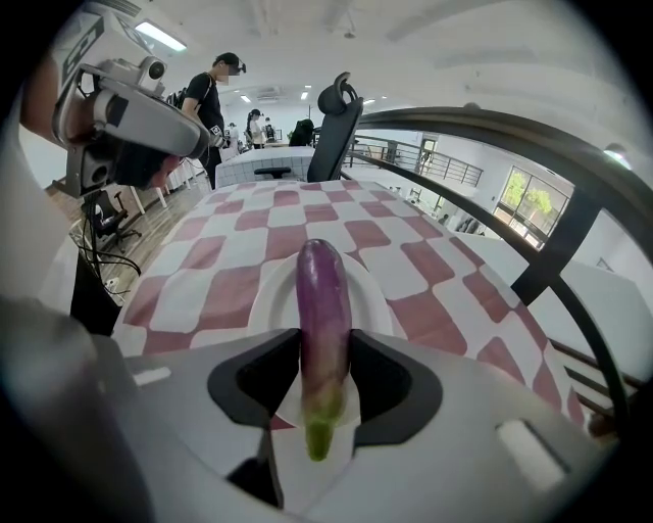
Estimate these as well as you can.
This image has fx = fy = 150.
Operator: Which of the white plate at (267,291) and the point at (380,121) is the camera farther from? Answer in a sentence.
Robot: In this photo, of the white plate at (267,291) and the point at (380,121), the more distant one is the point at (380,121).
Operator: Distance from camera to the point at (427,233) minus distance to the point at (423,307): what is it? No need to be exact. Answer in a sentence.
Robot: Along the depth axis, the point at (427,233) lies beyond the point at (423,307) by 124 millimeters.
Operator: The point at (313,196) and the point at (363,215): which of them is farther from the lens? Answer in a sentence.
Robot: Comparing how far the point at (313,196) and the point at (363,215) are from the camera, the farther is the point at (313,196).
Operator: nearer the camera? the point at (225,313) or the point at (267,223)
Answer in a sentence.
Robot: In this photo, of the point at (225,313) and the point at (267,223), the one closer to the camera is the point at (225,313).
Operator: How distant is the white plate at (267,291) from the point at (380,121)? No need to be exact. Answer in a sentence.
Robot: The direct distance between the point at (380,121) and the white plate at (267,291) works out to 790 millimeters.
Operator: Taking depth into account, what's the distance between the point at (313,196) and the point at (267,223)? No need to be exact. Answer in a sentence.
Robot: The estimated distance from the point at (267,223) to the point at (313,196) is 165 millimeters.
